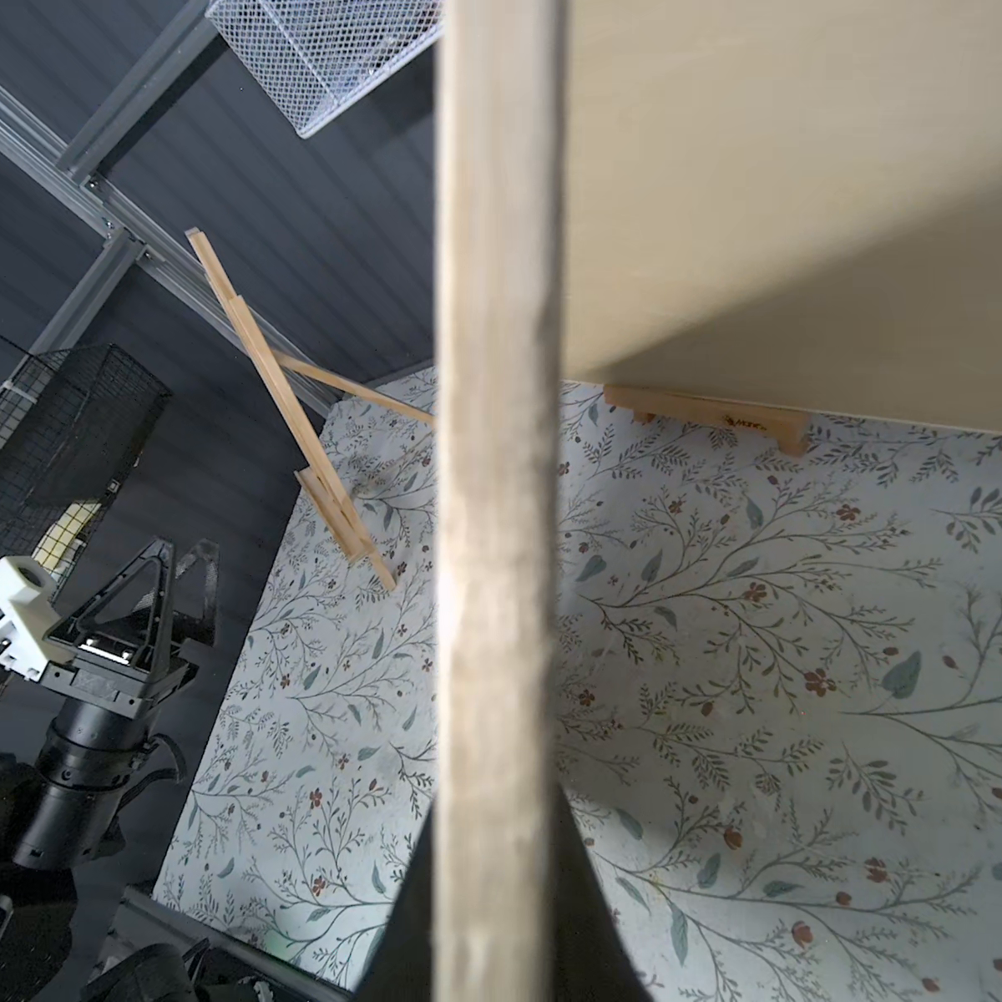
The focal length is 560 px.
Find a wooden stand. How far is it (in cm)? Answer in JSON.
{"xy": [779, 422], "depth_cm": 44.9}
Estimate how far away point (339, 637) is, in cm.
71.5
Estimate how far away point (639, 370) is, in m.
0.529
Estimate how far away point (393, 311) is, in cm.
84.2
